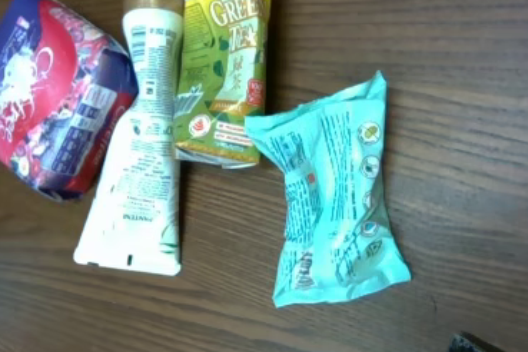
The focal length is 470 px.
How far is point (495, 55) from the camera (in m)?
0.257
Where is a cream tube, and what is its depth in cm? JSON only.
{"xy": [129, 238], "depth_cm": 33.3}
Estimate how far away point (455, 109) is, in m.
0.265
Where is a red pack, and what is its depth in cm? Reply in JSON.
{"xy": [53, 96], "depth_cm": 34.1}
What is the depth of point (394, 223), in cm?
27.8
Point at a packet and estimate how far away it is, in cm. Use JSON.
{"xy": [321, 139], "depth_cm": 26.2}
